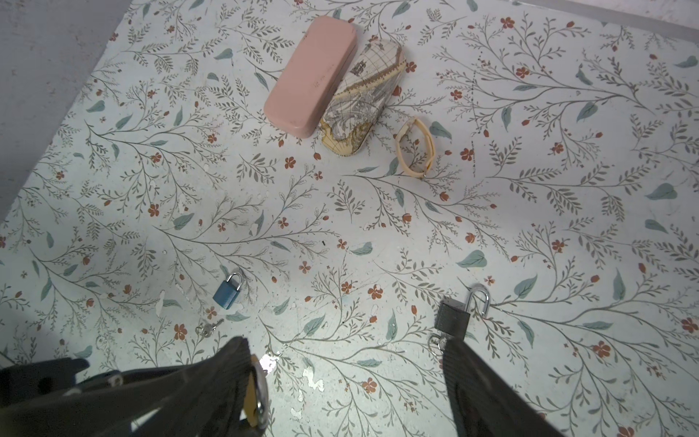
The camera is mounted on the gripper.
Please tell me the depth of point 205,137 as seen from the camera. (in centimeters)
Point 205,137 sits about 36.5 cm away.

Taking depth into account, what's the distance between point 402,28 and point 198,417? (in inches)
Around 17.5 in, point to point.

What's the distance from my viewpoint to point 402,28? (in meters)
0.362 m, roughly.

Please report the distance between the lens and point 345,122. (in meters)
It's about 0.304 m away.

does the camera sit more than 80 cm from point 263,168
Nope.

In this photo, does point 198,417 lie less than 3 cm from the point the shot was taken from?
Nope.

